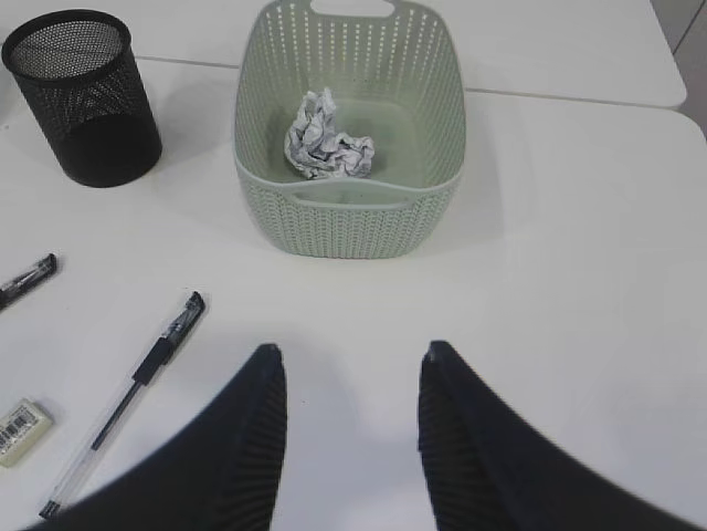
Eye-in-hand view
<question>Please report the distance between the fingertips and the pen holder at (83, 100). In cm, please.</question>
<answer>32.7</answer>
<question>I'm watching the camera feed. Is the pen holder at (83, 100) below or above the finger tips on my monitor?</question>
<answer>above</answer>
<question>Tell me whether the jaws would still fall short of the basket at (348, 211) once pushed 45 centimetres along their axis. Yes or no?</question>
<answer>no</answer>
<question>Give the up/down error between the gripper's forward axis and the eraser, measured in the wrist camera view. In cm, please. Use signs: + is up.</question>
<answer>-14.9</answer>
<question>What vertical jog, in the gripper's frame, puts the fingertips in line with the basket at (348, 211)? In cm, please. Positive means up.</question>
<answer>-4.6</answer>
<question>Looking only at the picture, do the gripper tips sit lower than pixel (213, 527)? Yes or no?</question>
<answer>no</answer>
